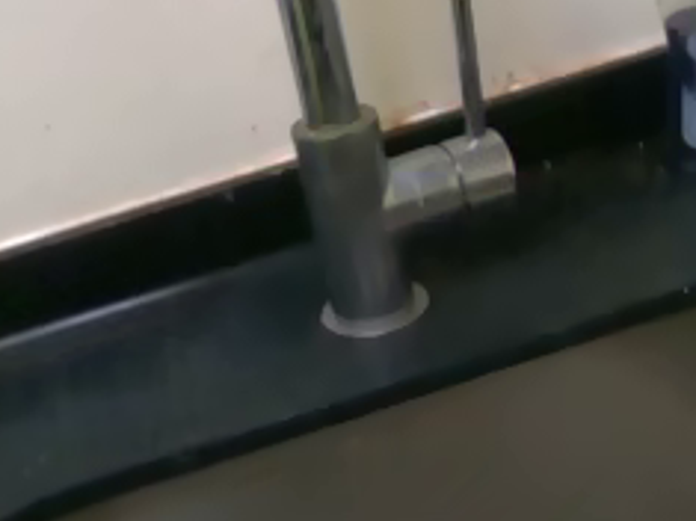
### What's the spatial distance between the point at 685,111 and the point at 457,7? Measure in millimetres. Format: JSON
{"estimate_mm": 150}

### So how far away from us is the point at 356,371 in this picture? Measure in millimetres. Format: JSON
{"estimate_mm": 399}

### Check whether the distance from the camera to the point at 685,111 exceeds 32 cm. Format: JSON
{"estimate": true}

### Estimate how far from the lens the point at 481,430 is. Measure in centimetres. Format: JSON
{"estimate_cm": 40.2}

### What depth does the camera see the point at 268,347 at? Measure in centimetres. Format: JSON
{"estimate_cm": 42.8}

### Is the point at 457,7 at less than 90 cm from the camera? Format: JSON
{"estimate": true}

